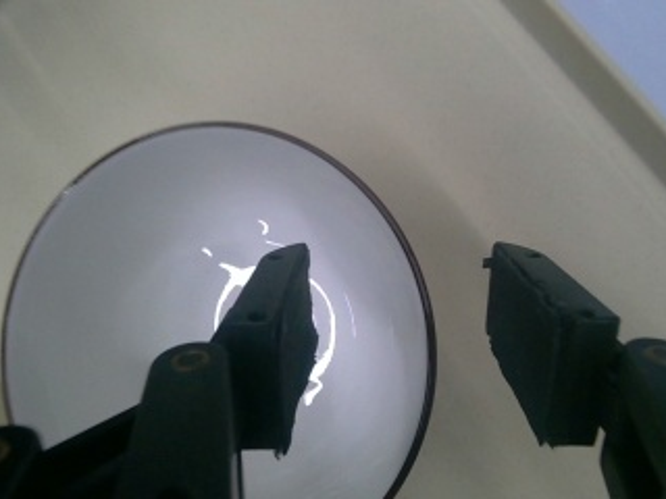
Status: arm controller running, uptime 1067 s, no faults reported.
Distance between the bowl at pixel [127, 302] and the spot at pixel [504, 156] please
Measure in cm. 14.4 cm
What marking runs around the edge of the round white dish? A thin dark rim
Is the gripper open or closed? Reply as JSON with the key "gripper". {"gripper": "open"}
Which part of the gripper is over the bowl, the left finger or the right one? The left finger
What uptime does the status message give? The status message gives an uptime of 1067 s.
